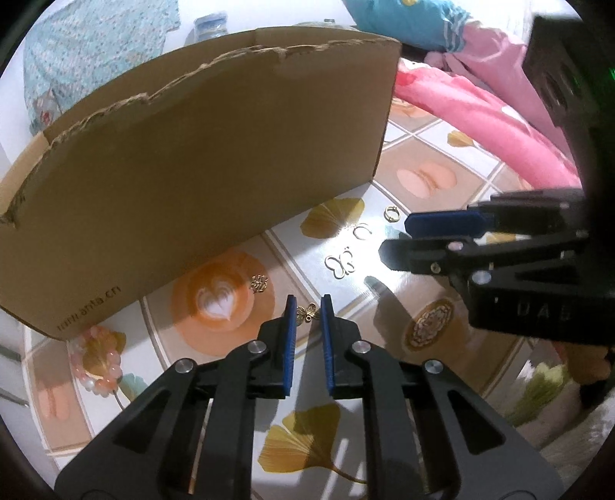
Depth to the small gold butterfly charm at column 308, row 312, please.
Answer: 12.5 cm
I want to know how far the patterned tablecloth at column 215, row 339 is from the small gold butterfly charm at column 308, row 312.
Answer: 5.4 cm
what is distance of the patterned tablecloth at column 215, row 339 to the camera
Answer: 11.5 cm
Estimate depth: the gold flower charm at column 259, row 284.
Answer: 13.4 cm
